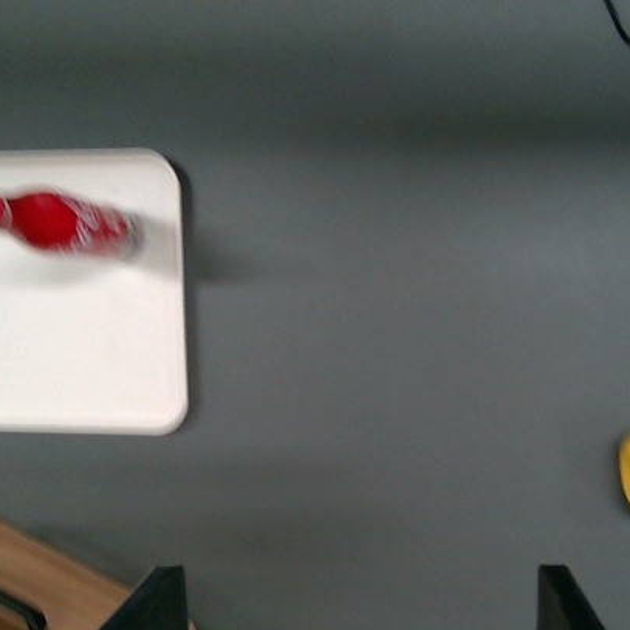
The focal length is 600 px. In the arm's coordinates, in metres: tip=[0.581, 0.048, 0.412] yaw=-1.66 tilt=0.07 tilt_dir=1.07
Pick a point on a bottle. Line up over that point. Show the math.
Bottle: at (56, 223)
Going straight down, the gripper lands at: (415, 383)
Error right in the picture ≈ -0.269 m
Error up in the picture ≈ 0.143 m
Picture right, in the arm's axes = (cos(yaw), sin(yaw)) = (cos(-1.66), sin(-1.66)) = (-0.089, -0.996)
Picture up, in the arm's axes = (-sin(yaw), cos(yaw)) = (0.996, -0.089)
Move = error right * picture right + error up * picture up = -0.269 * (-0.089, -0.996) + 0.143 * (0.996, -0.089) = (0.166, 0.255) m
Target = tip + move = (0.581, 0.048) + (0.166, 0.255) = (0.747, 0.303) m
Distance to move = sqrt(0.166^2 + 0.255^2) = 0.304 m
Lined up already (within 0.02 m)? 0.304 >= 0.02, so no
